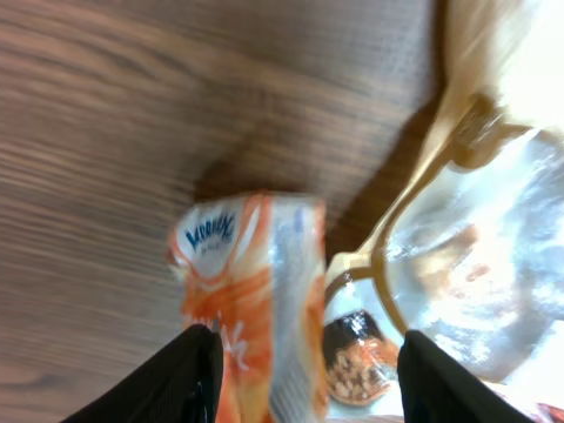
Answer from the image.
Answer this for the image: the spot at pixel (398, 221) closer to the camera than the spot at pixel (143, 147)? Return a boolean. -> true
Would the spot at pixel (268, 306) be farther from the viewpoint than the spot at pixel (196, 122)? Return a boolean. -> false
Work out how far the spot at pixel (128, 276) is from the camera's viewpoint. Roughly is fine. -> 7 inches
